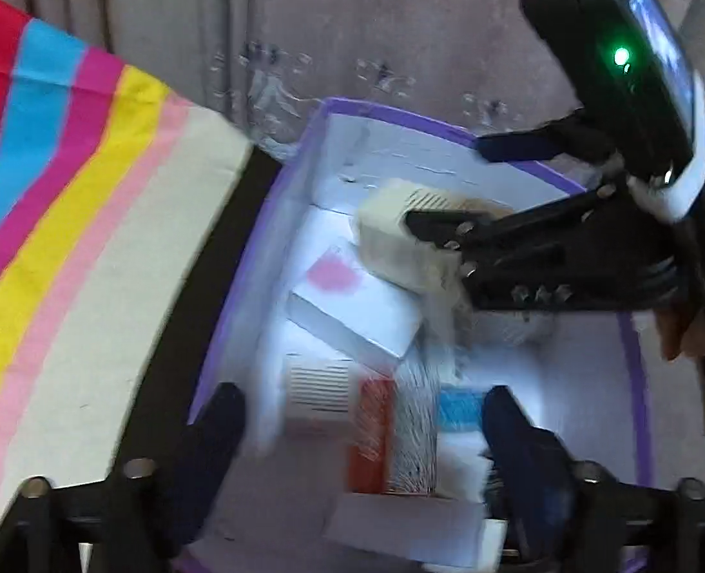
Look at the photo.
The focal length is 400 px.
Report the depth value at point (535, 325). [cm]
Depth: 32.2 centimeters.

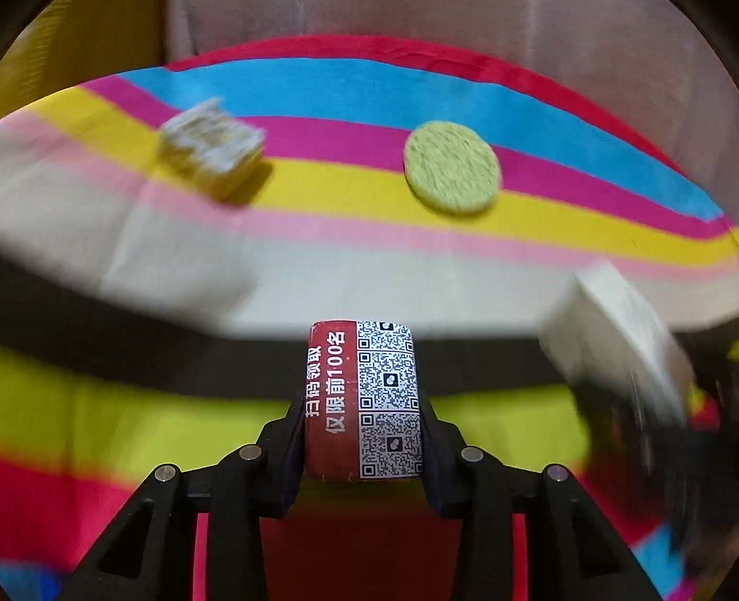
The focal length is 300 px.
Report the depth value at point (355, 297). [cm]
Depth: 16.7 centimeters.

